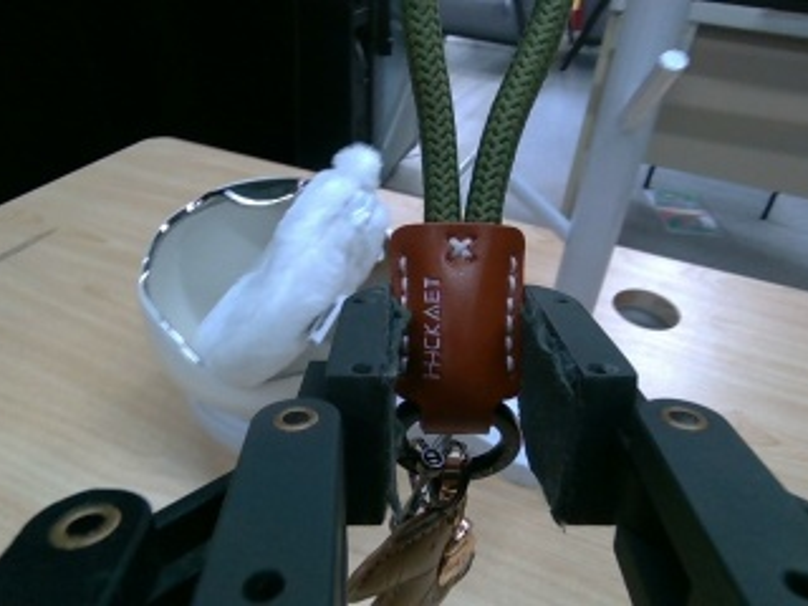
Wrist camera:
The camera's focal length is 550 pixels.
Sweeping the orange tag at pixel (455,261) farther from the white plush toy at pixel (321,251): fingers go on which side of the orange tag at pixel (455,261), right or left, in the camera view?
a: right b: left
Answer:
b
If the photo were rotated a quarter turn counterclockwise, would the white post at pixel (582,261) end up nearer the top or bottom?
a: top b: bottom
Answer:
a
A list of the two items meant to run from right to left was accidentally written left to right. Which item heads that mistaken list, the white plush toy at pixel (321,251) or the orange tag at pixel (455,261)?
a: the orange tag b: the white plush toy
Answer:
b
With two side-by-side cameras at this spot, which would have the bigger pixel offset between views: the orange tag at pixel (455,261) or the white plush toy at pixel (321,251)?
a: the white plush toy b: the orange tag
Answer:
b
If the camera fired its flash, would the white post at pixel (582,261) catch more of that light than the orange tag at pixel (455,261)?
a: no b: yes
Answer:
a
